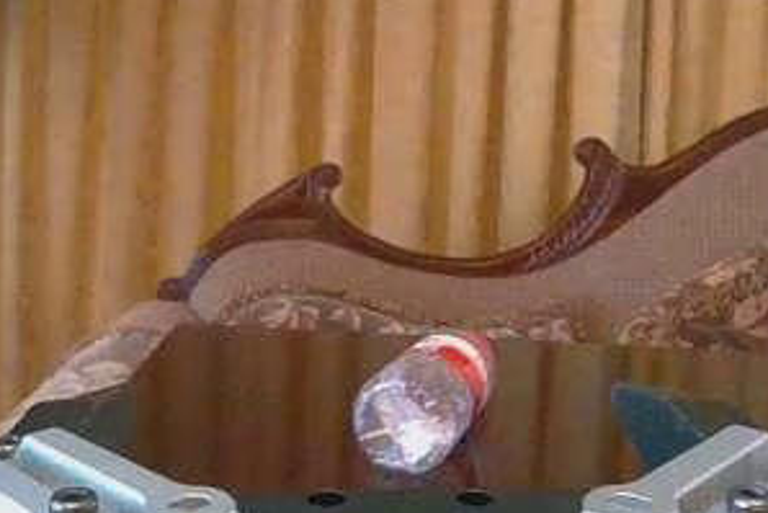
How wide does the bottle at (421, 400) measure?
Best guess: 6.1 cm.
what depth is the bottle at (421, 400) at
Approximately 59.7 cm.
